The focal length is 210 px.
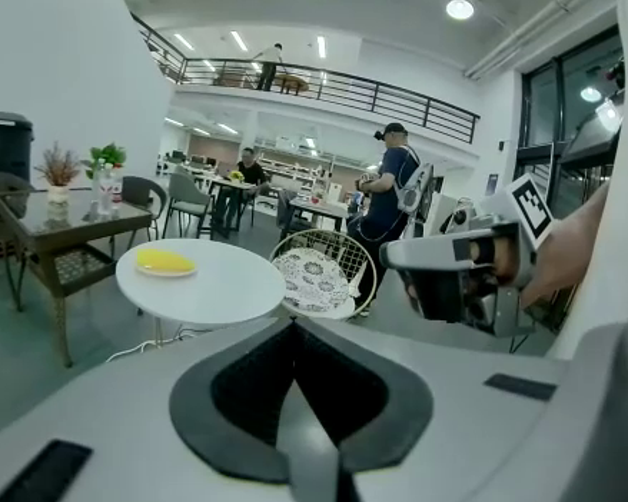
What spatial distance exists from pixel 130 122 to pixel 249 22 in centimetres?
380.0

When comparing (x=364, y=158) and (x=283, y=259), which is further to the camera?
(x=364, y=158)

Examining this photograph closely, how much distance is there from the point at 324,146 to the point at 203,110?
322.4 cm

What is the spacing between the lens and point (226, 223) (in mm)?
3001

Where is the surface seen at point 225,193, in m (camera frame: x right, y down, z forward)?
(-1.300, -0.820, 2.916)

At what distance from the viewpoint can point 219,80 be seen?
4009mm

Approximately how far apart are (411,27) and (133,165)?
5969mm

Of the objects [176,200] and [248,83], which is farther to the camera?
[248,83]

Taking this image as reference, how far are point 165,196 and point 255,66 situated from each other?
460.7 centimetres

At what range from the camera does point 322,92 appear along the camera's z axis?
158.40 inches

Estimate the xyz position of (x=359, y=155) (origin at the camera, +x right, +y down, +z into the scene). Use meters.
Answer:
(1.149, -2.282, 4.856)

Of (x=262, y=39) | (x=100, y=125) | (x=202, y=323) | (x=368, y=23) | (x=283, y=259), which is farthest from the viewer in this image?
(x=262, y=39)

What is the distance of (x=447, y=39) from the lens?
2.93 m

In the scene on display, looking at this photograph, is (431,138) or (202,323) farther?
(431,138)

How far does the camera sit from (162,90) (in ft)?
7.73

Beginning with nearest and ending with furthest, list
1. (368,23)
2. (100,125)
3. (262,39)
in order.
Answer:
(100,125) < (368,23) < (262,39)

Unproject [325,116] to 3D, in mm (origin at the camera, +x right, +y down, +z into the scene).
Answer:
(297, -2830, 4026)

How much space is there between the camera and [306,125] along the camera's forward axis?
166.70 inches

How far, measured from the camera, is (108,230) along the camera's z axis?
2.288 ft

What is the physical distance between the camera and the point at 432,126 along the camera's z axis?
4065 millimetres

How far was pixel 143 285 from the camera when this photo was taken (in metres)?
0.45

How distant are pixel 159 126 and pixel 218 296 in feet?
12.39

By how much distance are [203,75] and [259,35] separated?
181.2cm
